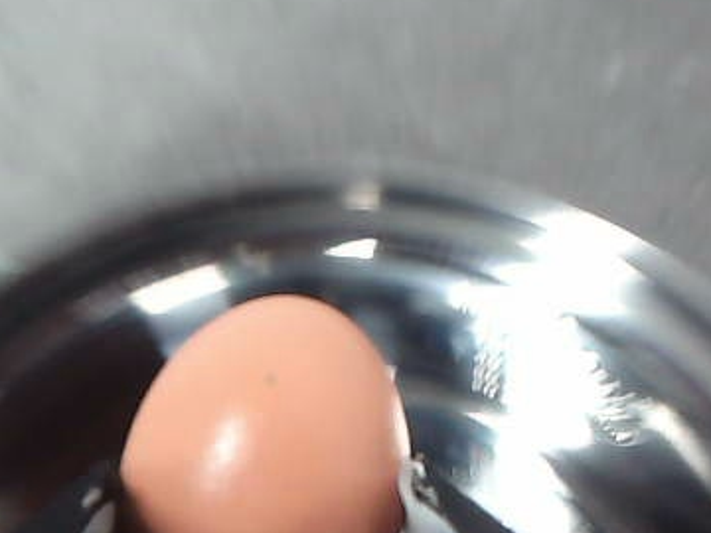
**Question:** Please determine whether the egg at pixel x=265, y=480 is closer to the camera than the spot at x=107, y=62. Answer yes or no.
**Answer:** Yes.

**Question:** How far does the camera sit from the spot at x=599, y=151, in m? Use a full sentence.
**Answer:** In this image, the depth of the spot at x=599, y=151 is roughly 0.411 m.

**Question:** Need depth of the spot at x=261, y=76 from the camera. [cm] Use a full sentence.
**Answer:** In camera coordinates, the spot at x=261, y=76 has a depth of 46.0 cm.

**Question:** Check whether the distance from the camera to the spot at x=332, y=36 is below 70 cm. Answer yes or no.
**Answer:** Yes.

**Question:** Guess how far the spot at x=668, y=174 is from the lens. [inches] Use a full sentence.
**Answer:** The camera sees the spot at x=668, y=174 at a depth of 15.7 in.

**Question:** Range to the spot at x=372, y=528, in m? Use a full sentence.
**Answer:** The distance from the camera to the spot at x=372, y=528 is 0.118 m.

